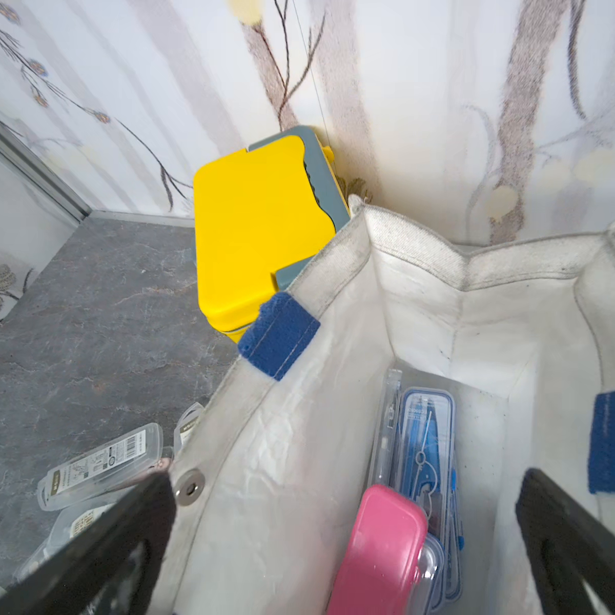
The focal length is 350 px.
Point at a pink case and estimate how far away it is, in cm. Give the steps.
Position in the image: (383, 549)
Endpoints: (347, 547), (418, 571)
Apparent size = sqrt((418 - 347)**2 + (571 - 547)**2) = 75 px
Real size ~ 5.2 cm
Distance = focal length * real size / apparent size = 350 * 5.2 / 75 = 24.3 cm
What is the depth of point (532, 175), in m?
0.359
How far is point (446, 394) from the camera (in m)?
0.335
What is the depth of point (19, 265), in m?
0.666
